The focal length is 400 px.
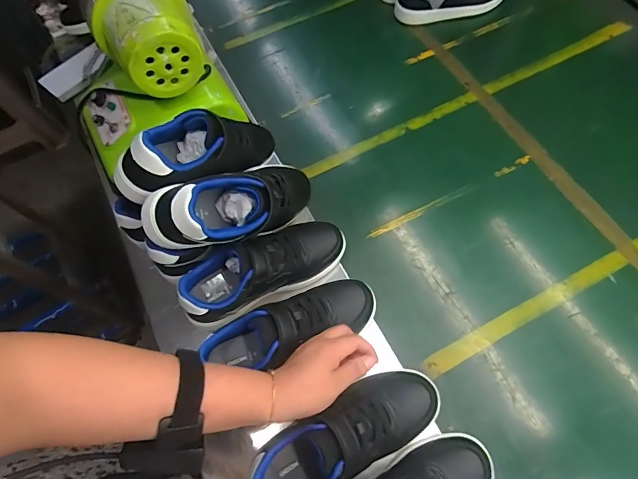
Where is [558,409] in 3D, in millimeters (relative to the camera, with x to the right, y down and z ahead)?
(296, 209, 497)

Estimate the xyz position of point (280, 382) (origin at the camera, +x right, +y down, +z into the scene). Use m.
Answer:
(-0.035, 0.132, 0.370)

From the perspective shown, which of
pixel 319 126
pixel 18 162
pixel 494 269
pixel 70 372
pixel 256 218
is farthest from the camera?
pixel 18 162

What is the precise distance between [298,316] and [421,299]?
197 mm

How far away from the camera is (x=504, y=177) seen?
0.644 metres

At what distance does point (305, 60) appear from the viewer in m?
0.770

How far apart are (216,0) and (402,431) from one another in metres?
0.885

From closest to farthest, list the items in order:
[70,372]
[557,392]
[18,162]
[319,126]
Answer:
[70,372], [557,392], [319,126], [18,162]

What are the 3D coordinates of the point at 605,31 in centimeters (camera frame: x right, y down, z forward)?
(53.7, -39.0, 75.5)

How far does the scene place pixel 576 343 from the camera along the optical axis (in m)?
0.525

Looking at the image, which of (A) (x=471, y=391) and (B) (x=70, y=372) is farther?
(A) (x=471, y=391)

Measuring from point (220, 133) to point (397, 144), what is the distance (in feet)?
1.062

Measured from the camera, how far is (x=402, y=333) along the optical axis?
0.543 m

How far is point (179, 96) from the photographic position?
0.578m

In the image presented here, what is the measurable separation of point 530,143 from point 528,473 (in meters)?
0.482

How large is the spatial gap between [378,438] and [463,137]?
0.490 meters

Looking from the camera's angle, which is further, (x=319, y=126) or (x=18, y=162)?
(x=18, y=162)

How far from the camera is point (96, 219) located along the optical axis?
1.353m

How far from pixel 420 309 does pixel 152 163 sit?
0.387 meters

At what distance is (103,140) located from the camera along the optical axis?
59.9cm

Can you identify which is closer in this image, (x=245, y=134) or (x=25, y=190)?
(x=245, y=134)

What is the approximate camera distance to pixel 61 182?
158.1 centimetres

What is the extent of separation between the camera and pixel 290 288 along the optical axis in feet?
1.788
